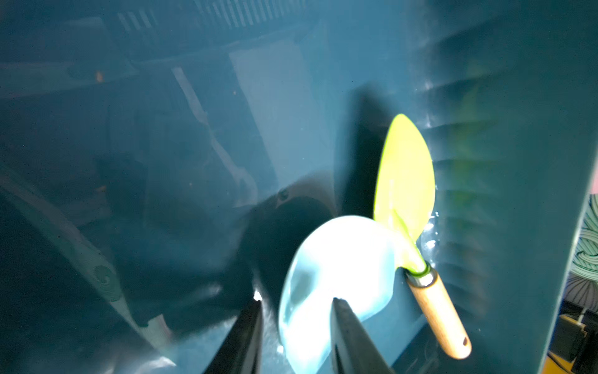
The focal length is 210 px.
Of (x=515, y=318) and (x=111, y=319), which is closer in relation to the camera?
(x=111, y=319)

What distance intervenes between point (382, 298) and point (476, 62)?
0.411ft

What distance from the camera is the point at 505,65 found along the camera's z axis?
0.320 ft

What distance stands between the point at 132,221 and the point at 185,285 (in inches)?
1.22

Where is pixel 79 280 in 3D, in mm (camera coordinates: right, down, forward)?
(-71, 28, 68)

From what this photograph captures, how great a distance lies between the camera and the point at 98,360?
0.247 ft

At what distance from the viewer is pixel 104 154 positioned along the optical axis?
64 millimetres

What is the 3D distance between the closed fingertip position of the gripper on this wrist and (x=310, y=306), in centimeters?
0.7

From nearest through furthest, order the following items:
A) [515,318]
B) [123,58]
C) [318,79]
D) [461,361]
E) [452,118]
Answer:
[123,58], [318,79], [452,118], [515,318], [461,361]

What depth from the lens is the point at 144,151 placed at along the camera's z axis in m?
0.069

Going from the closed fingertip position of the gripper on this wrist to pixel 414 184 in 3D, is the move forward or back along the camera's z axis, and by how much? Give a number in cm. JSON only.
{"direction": "forward", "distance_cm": 2.4}

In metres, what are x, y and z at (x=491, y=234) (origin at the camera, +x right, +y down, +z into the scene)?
(0.133, 0.029, 0.142)

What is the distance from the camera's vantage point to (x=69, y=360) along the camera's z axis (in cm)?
7.2

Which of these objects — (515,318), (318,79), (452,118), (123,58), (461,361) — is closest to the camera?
(123,58)

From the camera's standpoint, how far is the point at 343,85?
9.7 cm

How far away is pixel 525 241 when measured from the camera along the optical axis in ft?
0.420

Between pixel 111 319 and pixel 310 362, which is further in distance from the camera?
pixel 310 362

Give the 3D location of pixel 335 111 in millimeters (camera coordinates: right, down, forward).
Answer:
(19, -35, 99)

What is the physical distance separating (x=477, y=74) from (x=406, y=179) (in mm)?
60

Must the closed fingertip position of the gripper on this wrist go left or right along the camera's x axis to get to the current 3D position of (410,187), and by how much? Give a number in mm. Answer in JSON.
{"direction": "right", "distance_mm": 64}

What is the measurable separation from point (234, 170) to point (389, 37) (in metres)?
0.097

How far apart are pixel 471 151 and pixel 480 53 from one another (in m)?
0.051

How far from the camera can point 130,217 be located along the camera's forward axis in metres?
0.071

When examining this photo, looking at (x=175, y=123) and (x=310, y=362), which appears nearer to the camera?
(x=175, y=123)

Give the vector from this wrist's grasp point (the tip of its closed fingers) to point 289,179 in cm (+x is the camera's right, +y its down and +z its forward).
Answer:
(-0.3, -5.5, 0.1)

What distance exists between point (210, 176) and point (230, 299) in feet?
0.176

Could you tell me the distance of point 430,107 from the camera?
12.4 cm
